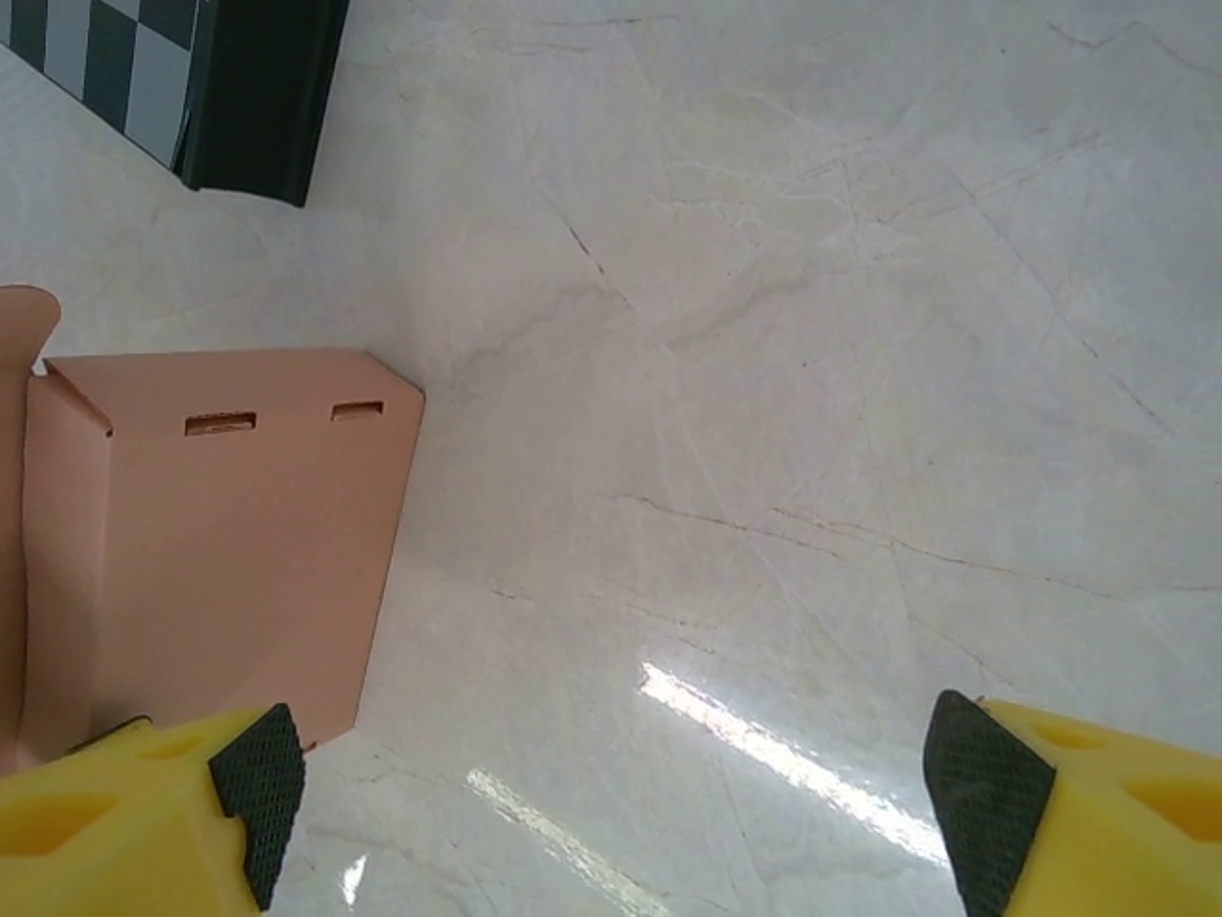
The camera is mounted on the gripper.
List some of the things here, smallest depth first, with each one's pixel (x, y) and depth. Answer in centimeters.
brown cardboard box: [205, 533]; 21.1 cm
black checkered chessboard: [128, 62]; 27.5 cm

